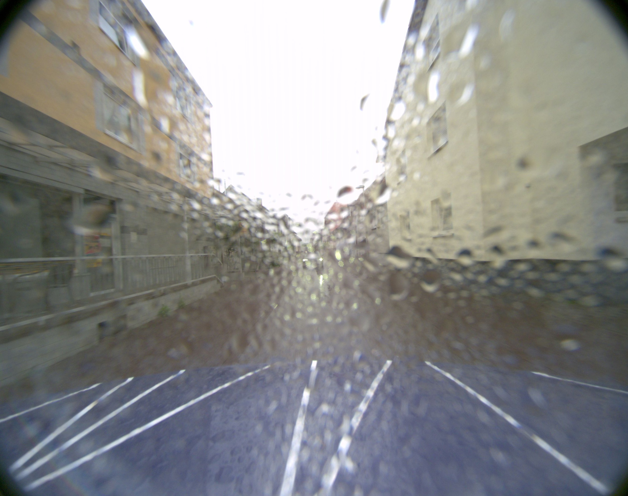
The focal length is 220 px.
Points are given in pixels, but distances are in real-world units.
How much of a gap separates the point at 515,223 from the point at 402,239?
5473 mm

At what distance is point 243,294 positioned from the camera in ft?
27.7

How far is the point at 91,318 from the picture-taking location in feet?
12.8

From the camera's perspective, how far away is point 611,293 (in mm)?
4236

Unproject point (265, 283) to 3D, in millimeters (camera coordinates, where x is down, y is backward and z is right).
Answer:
(1649, -10836, -2441)

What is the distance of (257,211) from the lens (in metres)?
34.2

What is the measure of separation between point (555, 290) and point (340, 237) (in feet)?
91.7

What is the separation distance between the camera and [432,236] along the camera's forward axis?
25.4 feet

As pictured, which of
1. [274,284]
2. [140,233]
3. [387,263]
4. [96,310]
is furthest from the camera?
[387,263]

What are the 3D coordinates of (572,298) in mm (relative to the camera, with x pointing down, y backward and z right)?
(1004, -4629, 5407)

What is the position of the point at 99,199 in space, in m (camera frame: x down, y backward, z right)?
(-1.25, -5.43, -5.31)

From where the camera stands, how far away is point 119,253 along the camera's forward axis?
6.01 metres

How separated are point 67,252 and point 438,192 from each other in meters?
10.0

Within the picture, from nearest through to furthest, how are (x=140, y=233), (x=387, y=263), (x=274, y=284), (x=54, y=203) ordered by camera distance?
(x=54, y=203)
(x=140, y=233)
(x=274, y=284)
(x=387, y=263)

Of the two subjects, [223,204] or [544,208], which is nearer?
[544,208]

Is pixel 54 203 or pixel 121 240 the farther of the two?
pixel 121 240

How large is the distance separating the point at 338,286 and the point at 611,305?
7.19 m

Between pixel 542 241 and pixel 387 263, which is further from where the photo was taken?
pixel 387 263

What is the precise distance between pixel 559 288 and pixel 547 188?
2.22 meters

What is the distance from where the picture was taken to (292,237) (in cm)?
5562

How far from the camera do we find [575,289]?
15.1 ft

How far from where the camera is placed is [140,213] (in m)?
6.68

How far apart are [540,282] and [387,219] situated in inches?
363
